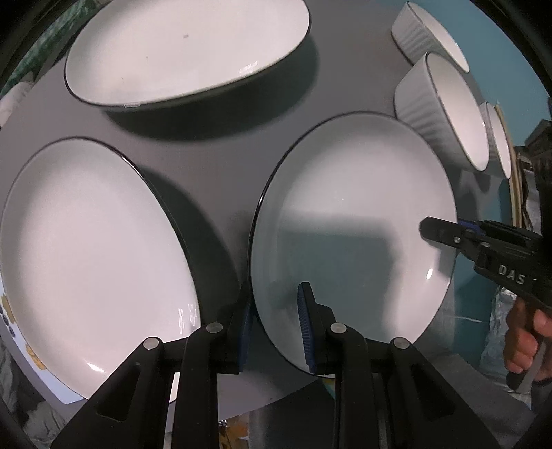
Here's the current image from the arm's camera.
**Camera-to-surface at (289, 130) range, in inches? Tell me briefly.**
The camera depth at the surface at (289, 130) is 4 inches.

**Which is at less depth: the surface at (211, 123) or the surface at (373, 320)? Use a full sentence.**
Of the surface at (211, 123) and the surface at (373, 320), the lower depth value goes to the surface at (211, 123).

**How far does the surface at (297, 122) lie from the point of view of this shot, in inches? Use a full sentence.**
The distance from the camera to the surface at (297, 122) is 4 inches.

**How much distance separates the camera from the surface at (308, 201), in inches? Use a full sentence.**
The surface at (308, 201) has a depth from the camera of 5 inches.

